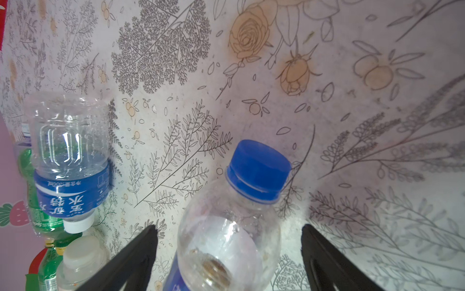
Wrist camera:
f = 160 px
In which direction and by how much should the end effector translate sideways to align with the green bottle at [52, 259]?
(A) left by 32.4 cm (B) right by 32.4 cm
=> (A)
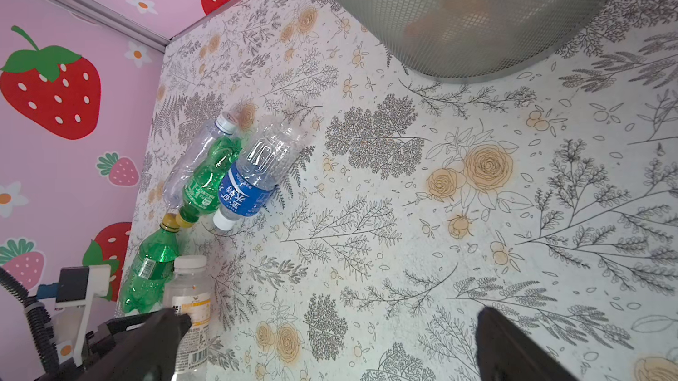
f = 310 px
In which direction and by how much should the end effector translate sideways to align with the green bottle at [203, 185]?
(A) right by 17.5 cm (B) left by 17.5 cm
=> (B)
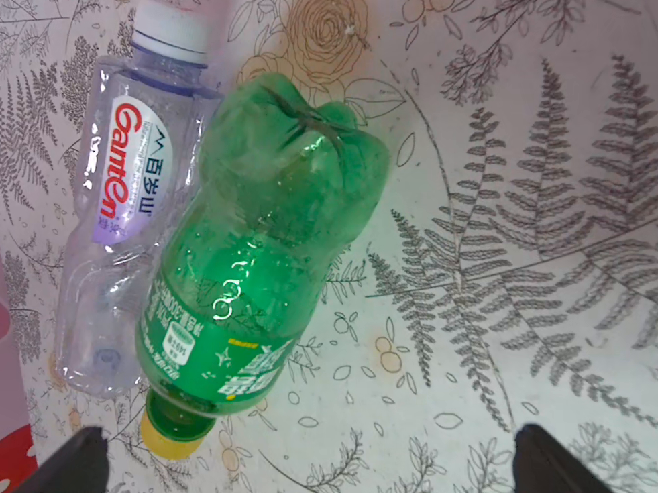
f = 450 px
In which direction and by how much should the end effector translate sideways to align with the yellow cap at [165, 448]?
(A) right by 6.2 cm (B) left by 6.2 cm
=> (B)
